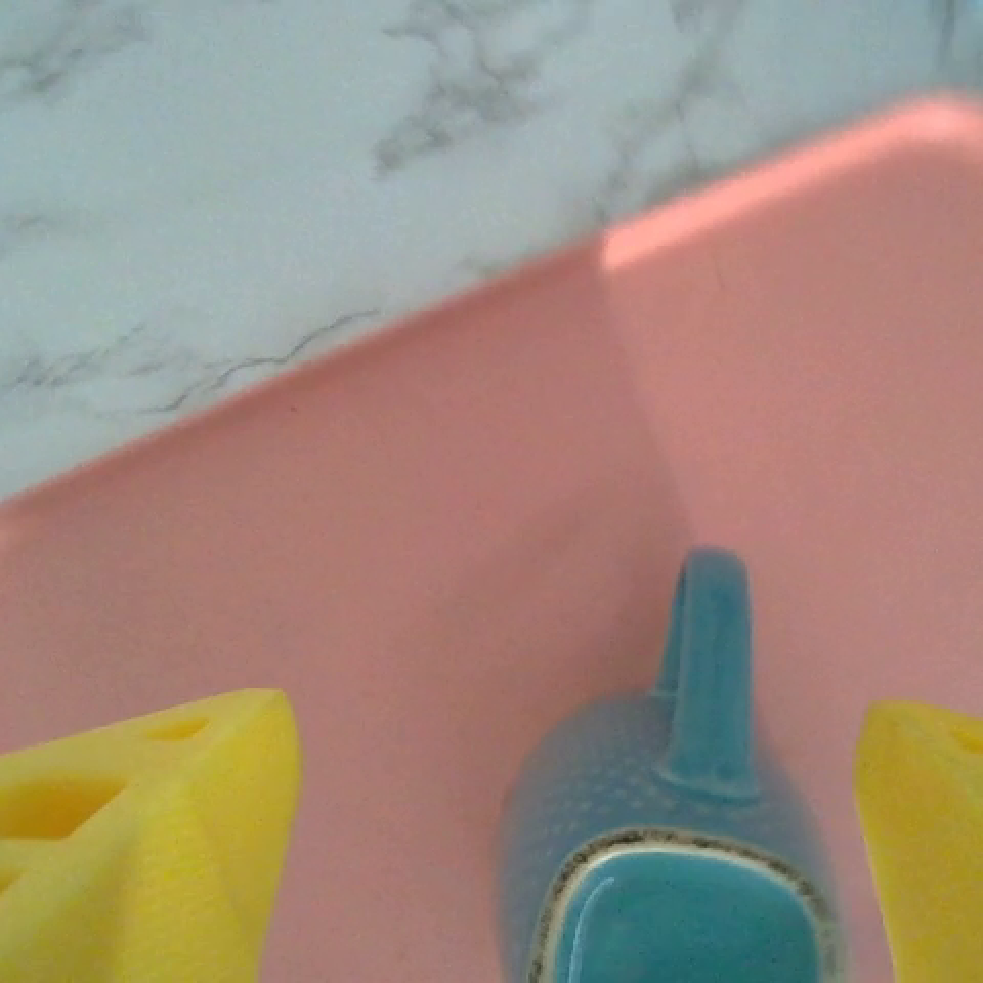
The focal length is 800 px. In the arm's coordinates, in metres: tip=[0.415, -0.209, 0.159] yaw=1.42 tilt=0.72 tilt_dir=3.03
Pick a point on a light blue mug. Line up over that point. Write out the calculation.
Light blue mug: pixel (662, 859)
Spot straight below the gripper: (599, 687)
Gap right in the picture ≈ 0.012 m
Gap up in the picture ≈ -0.024 m
Picture right, in the arm's axes = (cos(yaw), sin(yaw)) = (cos(1.42), sin(1.42)) = (0.150, 0.989)
Picture up, in the arm's axes = (-sin(yaw), cos(yaw)) = (-0.989, 0.150)
Move = gap right * picture right + gap up * picture up = 0.012 * (0.150, 0.989) + (-0.024) * (-0.989, 0.150) = (0.026, 0.008) m
Goal = tip + move = (0.415, -0.209) + (0.026, 0.008) = (0.441, -0.201) m
Distance to move = sqrt(0.026^2 + 0.008^2) = 0.027 m
Lined up to begin with (within 0.02 m)? 0.027 >= 0.02, so no
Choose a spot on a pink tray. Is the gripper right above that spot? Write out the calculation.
Pink tray: pixel (871, 367)
Spot straight below the gripper: (599, 687)
Gap right in the picture ≈ 0.084 m
Gap up in the picture ≈ 0.098 m
Picture right, in the arm's axes = (cos(yaw), sin(yaw)) = (cos(1.42), sin(1.42)) = (0.150, 0.989)
Picture up, in the arm's axes = (-sin(yaw), cos(yaw)) = (-0.989, 0.150)
Move = gap right * picture right + gap up * picture up = 0.084 * (0.150, 0.989) + 0.098 * (-0.989, 0.150) = (-0.084, 0.098) m
Goal = tip + move = (0.415, -0.209) + (-0.084, 0.098) = (0.331, -0.111) m
Distance to move = sqrt((-0.084)^2 + 0.098^2) = 0.129 m
Lined up (within 0.02 m)? 0.129 >= 0.02, so no
